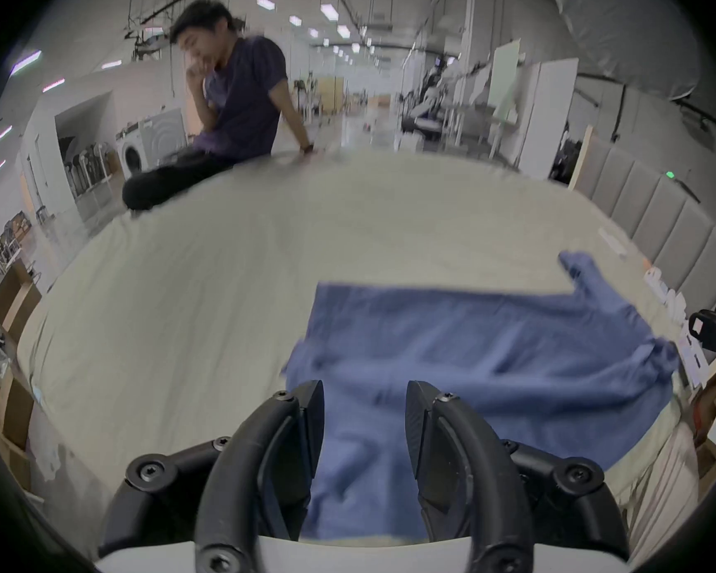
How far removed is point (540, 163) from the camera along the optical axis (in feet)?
6.953

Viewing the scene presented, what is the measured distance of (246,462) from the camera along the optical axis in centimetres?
4.9

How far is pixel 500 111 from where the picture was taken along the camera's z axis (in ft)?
8.940

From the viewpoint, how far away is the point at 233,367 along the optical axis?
276 millimetres

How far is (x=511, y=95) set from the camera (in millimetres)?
2425

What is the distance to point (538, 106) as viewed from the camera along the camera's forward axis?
75.05 inches

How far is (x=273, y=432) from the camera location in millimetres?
66
